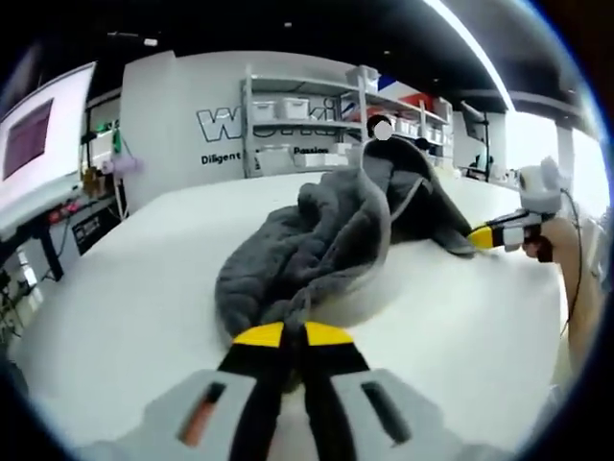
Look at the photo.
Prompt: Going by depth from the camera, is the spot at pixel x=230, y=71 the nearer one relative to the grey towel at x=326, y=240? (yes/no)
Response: no

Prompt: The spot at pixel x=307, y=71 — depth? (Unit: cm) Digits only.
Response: 236.7

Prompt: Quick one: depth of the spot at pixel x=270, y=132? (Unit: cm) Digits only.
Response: 248.9

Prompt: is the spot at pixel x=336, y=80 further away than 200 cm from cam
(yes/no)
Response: yes

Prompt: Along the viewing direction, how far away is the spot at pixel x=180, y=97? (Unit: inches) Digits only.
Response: 70.3

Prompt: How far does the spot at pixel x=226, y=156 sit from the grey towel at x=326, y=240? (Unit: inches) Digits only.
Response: 102.7

